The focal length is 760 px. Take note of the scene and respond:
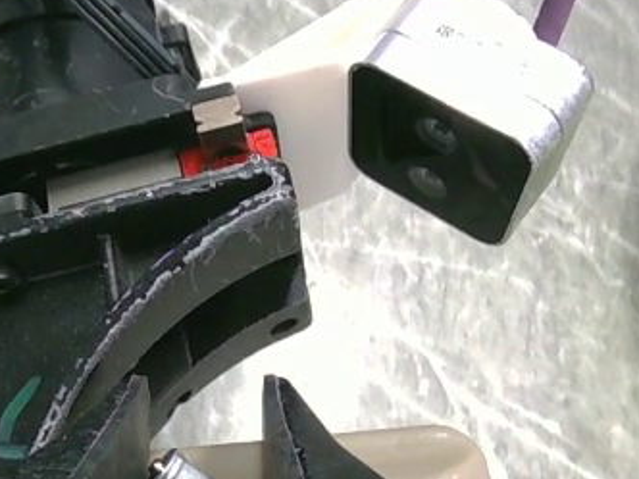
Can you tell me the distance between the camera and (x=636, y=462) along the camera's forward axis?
415mm

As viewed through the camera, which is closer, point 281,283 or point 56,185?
point 56,185

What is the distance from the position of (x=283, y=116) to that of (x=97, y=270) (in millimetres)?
51

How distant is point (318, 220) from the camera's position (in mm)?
428

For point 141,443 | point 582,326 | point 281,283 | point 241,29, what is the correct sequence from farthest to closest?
point 241,29 > point 582,326 > point 281,283 > point 141,443

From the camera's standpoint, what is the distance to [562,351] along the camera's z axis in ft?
1.42

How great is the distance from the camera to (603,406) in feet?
1.39

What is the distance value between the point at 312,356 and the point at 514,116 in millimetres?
260

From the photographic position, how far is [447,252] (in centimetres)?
44.0

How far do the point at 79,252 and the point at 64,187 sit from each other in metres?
0.01

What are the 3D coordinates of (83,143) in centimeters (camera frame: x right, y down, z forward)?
(-4.6, -1.9, 14.5)

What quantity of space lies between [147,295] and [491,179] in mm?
72

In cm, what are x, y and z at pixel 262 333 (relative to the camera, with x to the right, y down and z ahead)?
(-1.4, 2.3, 18.0)

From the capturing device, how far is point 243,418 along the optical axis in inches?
14.51

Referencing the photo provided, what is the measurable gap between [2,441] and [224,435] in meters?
0.24

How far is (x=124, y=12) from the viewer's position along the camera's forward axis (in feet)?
0.58

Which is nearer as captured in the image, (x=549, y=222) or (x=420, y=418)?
(x=420, y=418)

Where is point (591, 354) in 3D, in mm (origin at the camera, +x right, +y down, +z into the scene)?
(150, 65, 436)

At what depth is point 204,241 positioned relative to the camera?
142 mm

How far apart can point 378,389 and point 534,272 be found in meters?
0.12

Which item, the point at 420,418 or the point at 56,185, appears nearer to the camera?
the point at 56,185

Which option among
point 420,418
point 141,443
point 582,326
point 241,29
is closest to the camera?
point 141,443

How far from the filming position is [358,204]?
439 mm
